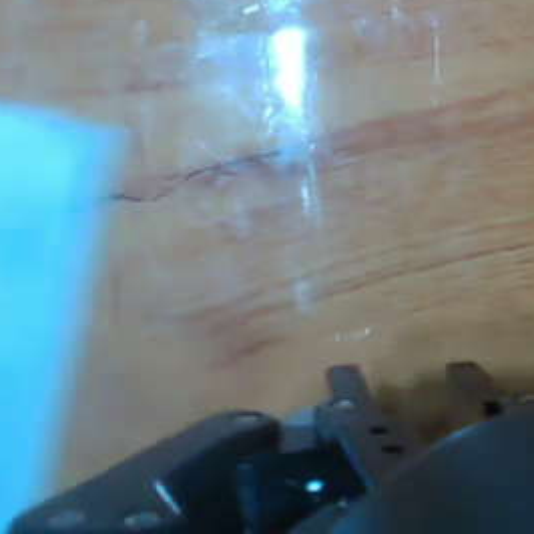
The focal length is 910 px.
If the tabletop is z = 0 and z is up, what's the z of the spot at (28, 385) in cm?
It's 0 cm up.
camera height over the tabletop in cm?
It's 46 cm up.
